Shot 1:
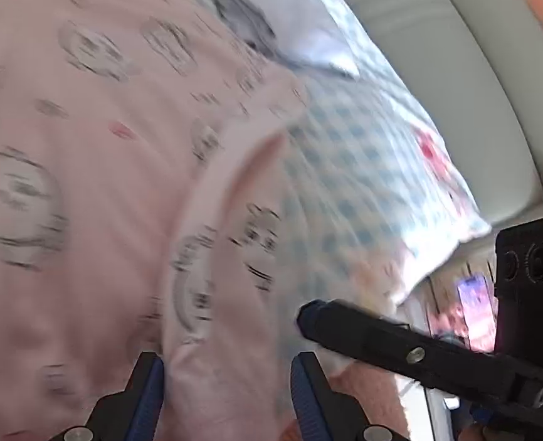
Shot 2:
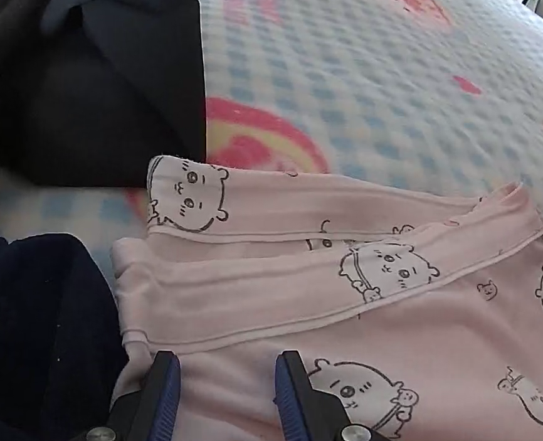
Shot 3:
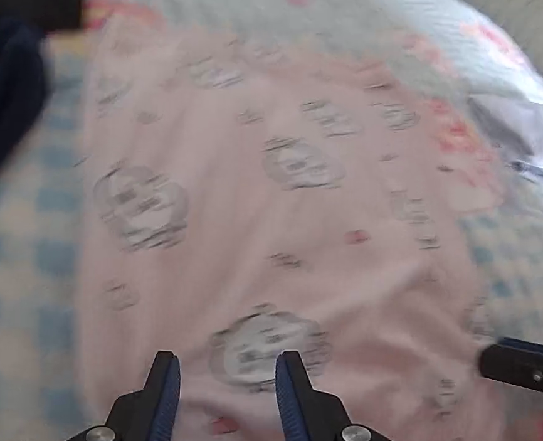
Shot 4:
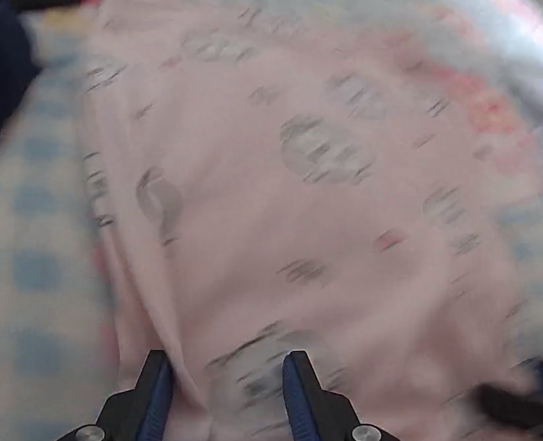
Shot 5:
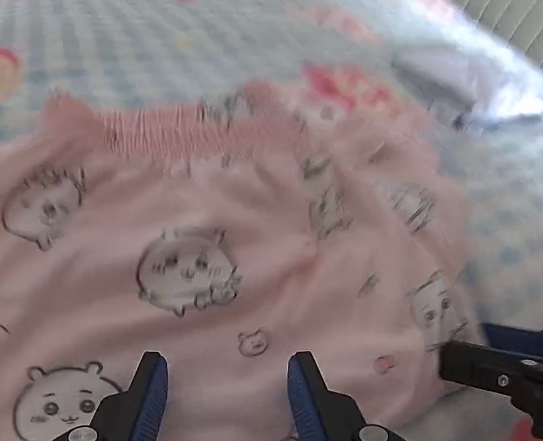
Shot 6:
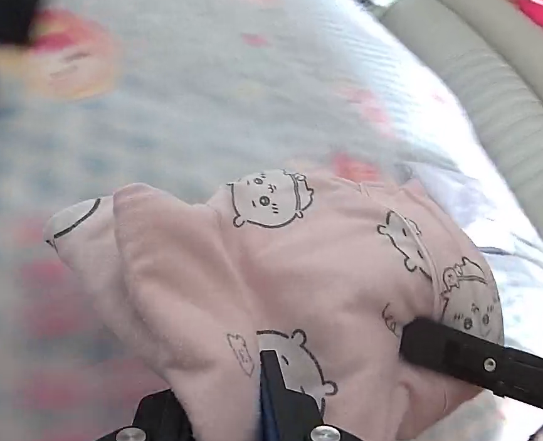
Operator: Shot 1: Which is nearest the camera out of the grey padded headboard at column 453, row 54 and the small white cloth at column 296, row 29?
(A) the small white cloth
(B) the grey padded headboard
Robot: A
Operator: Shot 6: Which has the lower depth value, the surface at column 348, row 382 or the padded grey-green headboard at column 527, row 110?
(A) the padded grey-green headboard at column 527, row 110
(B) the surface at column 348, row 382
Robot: B
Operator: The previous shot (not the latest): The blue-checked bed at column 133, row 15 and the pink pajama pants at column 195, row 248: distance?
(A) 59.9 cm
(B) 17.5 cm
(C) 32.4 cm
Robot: C
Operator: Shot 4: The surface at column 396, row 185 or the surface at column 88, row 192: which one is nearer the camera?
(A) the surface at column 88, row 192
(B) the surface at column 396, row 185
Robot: A
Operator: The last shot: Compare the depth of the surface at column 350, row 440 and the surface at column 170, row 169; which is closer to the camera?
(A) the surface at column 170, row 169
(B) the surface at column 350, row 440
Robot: B
